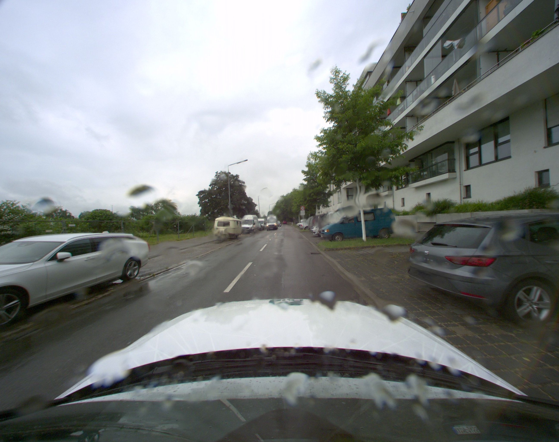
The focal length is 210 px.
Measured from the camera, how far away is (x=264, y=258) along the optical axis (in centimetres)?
837

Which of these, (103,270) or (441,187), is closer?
(103,270)

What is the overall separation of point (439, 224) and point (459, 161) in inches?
598

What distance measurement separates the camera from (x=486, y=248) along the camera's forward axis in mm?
2844

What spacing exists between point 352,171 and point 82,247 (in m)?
10.1

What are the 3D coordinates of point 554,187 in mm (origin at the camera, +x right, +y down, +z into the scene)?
(12475, -1485, 9618)

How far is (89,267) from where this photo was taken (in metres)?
5.01

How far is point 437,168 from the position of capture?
17.1 m

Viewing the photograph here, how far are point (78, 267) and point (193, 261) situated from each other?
189 inches

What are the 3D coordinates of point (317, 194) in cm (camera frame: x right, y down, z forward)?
(491, -358, 3007)

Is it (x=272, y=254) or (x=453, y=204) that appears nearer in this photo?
(x=272, y=254)

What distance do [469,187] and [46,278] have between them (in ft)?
67.7

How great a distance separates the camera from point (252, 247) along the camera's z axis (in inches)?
483

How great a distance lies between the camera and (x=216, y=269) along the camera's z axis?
6954mm

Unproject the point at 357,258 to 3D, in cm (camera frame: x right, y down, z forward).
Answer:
(267, 139, 753)

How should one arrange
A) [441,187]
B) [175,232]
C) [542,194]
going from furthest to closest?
[175,232]
[441,187]
[542,194]

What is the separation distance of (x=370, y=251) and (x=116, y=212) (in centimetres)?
2819

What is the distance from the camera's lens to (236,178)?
65778 mm

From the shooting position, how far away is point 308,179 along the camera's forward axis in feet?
91.0

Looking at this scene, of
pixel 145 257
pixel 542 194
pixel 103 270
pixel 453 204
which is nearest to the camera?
pixel 103 270

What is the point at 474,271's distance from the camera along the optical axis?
2861mm

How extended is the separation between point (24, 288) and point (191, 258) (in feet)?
20.2

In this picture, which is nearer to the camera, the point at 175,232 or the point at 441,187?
the point at 441,187
